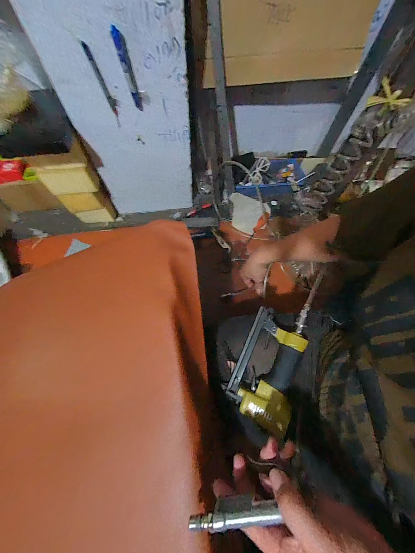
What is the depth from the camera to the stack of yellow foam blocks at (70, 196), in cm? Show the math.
Edges: (36, 169), (114, 221)
Physical size across the view ≈ 33.8 cm
Size in the image = sqrt((114 - 36)^2 + (221 - 169)^2) = 94 px
Focal length ≈ 200 px
Depth = focal length * physical size / size in the image = 200 * 33.8 / 94 = 71.9 cm
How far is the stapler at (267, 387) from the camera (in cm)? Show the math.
Edges: (298, 332), (257, 425)
Physical size across the view ≈ 20.0 cm
Size in the image = sqrt((298 - 257)^2 + (425 - 332)^2) = 102 px
Depth = focal length * physical size / size in the image = 200 * 20.0 / 102 = 39.2 cm
